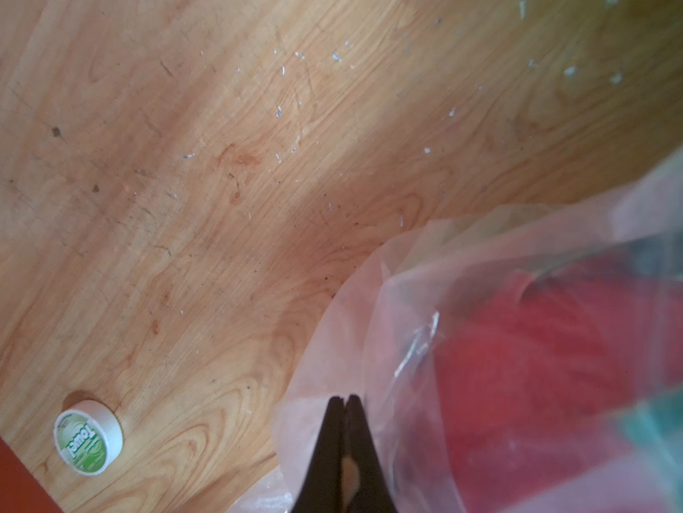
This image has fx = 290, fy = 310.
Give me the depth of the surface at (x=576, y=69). 11.8 cm
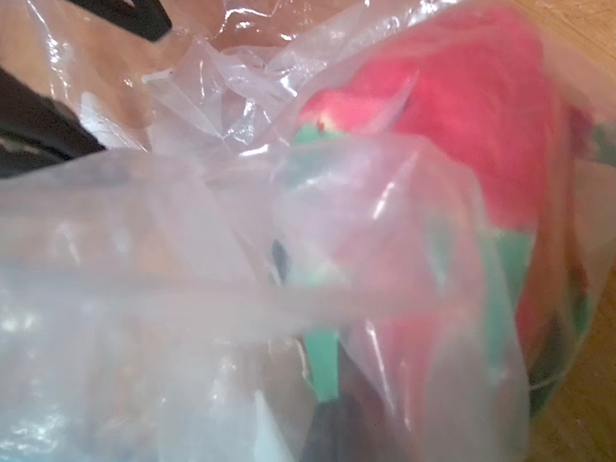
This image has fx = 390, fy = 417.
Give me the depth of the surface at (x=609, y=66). 18.3 cm
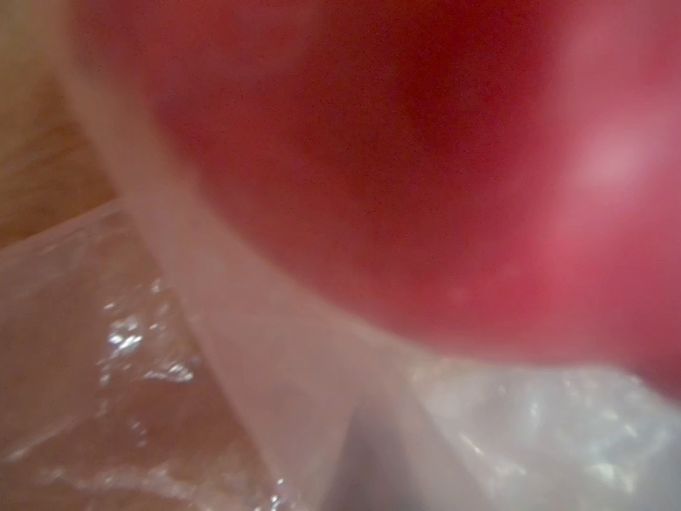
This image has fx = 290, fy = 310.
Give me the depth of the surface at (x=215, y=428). 11.0 cm
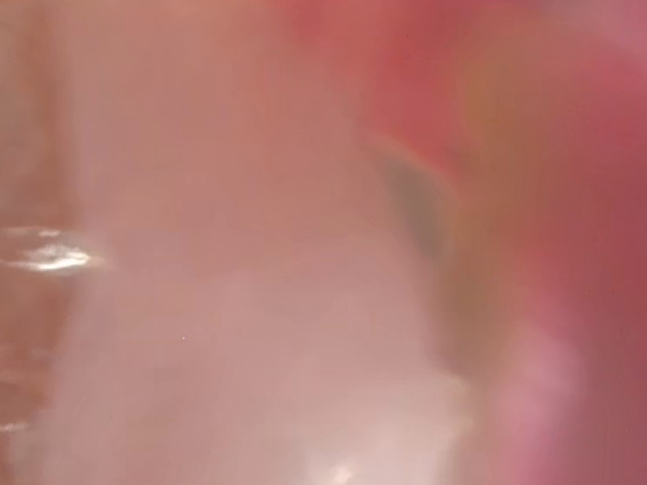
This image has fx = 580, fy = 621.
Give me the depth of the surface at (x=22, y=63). 14.9 cm
